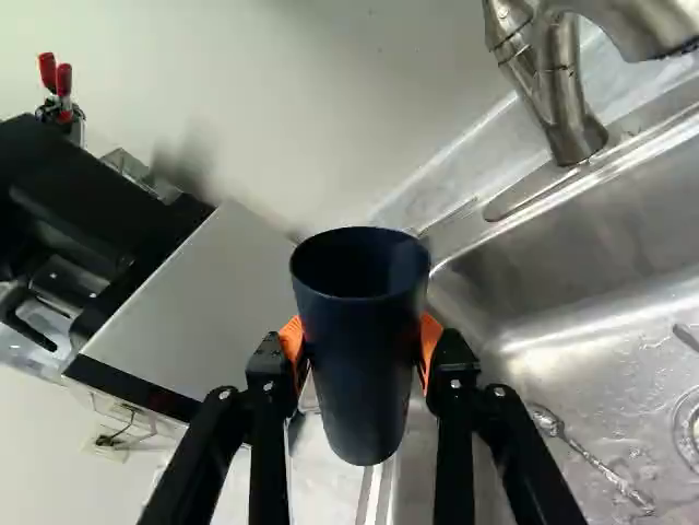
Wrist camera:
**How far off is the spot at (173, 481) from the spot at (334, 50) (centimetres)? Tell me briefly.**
Around 49.2 cm.

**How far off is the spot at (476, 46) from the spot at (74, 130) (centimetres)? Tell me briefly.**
Around 67.6 cm.

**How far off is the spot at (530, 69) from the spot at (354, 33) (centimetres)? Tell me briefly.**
Around 24.5 cm.

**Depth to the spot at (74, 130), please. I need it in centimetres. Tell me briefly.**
That's 44.9 cm.

